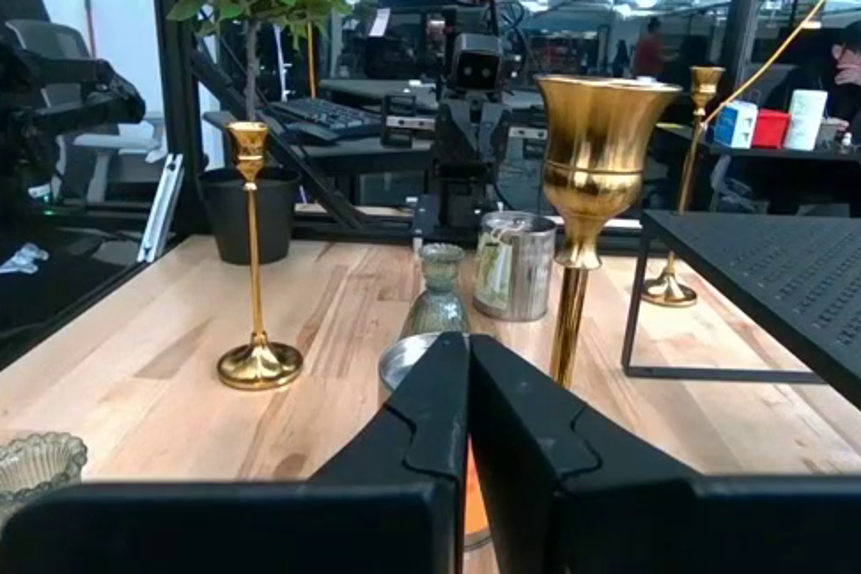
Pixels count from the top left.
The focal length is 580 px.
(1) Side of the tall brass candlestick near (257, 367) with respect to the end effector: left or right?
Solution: left
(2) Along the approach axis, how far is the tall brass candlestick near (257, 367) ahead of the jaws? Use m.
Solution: roughly 0.295 metres
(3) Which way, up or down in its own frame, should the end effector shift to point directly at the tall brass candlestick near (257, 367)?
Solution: down
